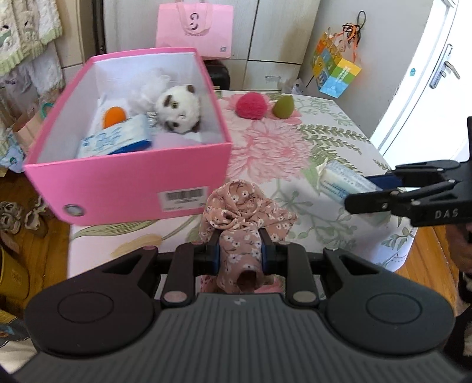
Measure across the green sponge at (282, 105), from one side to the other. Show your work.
Actual span ≈ 4.0 cm
Edge pixels: (276, 101), (293, 112)
Apparent span = √((293 − 276)² + (112 − 101)²) = 20 px
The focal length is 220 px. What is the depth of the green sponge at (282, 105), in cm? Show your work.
Depth = focal length × actual span ÷ apparent span = 220 × 4.0 ÷ 20 = 44.0 cm
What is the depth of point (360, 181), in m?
0.194
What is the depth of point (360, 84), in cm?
74.9
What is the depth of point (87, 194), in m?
0.177
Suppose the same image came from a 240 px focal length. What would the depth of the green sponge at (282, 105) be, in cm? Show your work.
Depth = focal length × actual span ÷ apparent span = 240 × 4.0 ÷ 20 = 48.0 cm
